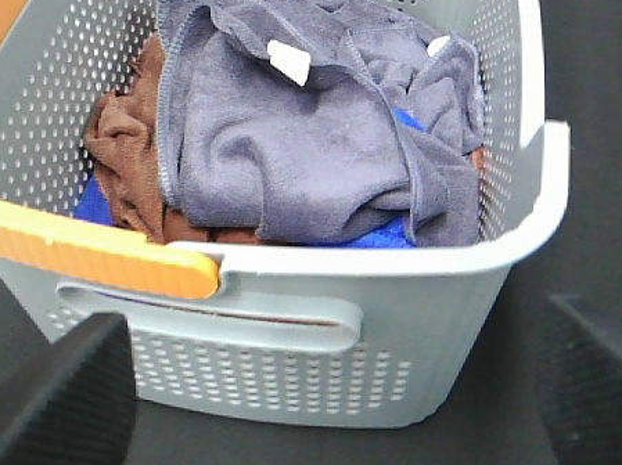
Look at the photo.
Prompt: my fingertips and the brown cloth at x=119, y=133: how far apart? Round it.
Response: About 33 centimetres

